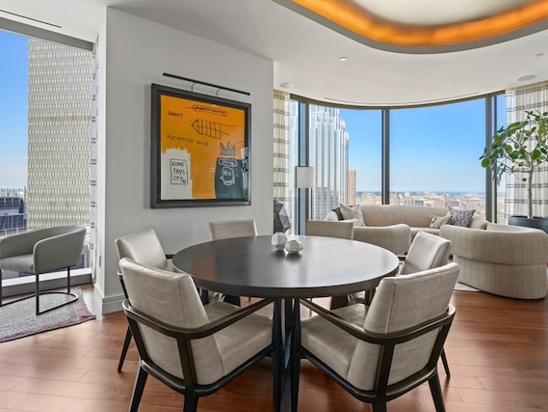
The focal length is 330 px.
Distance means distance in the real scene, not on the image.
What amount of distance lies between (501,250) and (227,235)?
280cm

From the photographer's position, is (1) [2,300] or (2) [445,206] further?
(2) [445,206]

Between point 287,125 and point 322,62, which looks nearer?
point 322,62

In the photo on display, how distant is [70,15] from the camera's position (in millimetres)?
3137

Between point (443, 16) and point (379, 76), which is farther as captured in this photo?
point (379, 76)

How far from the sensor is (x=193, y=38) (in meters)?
3.47

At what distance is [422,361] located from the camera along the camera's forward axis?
52.2 inches

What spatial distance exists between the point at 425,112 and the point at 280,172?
328 centimetres

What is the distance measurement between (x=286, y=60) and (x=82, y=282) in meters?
3.63

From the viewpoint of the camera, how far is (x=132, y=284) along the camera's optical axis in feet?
4.39

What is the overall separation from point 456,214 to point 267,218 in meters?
3.19

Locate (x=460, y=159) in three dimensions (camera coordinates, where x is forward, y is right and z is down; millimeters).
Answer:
(6067, 3562, -881)

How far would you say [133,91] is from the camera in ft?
10.2

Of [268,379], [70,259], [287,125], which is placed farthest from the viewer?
[287,125]

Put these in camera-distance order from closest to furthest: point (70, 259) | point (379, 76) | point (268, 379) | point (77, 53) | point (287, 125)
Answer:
1. point (268, 379)
2. point (70, 259)
3. point (77, 53)
4. point (379, 76)
5. point (287, 125)

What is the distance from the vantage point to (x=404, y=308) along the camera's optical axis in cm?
115

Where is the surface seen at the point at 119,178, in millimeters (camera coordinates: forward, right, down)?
(3072, -1421, -258)

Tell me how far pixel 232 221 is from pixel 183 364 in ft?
6.30

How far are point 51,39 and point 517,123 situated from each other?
581cm

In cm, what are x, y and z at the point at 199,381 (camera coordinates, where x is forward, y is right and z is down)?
(131, -29, 70)

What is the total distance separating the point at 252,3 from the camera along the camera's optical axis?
9.49 ft

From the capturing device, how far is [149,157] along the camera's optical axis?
127 inches

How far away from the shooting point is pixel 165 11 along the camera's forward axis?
3029mm
